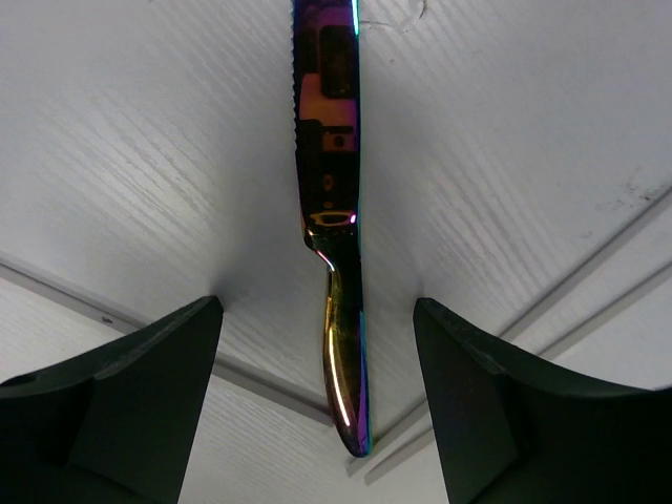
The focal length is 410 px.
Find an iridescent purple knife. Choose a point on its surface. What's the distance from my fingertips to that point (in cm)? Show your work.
Where the fingertips would meet: pixel (316, 305), depth ≈ 14.9 cm
Iridescent purple knife: pixel (326, 23), depth ≈ 10.7 cm
Forward = object depth - fingertip depth = 10.7 - 14.9 = -4.2 cm
Right of the fingertips ≈ 0.4 cm
Down from the fingertips ≈ -7.9 cm
Distance = √(forward² + right² + down²) = √((-4.2)² + 0.4² + (-7.9)²) = 9.0 cm
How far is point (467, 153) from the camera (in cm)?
12.5
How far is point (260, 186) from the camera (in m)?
0.129
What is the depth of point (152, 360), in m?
0.095
